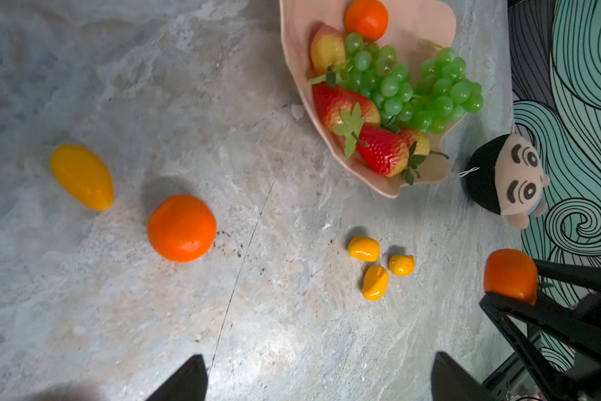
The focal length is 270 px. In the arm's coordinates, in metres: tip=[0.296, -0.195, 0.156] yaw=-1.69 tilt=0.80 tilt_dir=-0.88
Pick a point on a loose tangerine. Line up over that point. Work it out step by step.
Loose tangerine: pixel (181, 228)
Spot straight below the gripper: (212, 290)
Error right in the picture ≈ -0.029 m
Error up in the picture ≈ 0.046 m
Picture right, in the arm's axes = (cos(yaw), sin(yaw)) = (cos(-1.69), sin(-1.69)) = (-0.119, -0.993)
Picture up, in the arm's axes = (-sin(yaw), cos(yaw)) = (0.993, -0.119)
Move = error right × picture right + error up × picture up = -0.029 × (-0.119, -0.993) + 0.046 × (0.993, -0.119) = (0.049, 0.023) m
New position = tip + move = (0.296, -0.195) + (0.049, 0.023) = (0.345, -0.172) m
Length of the move = √(0.049² + 0.023²) = 0.054 m
Lined up already (within 0.02 m)? 0.054 ≥ 0.02, so no
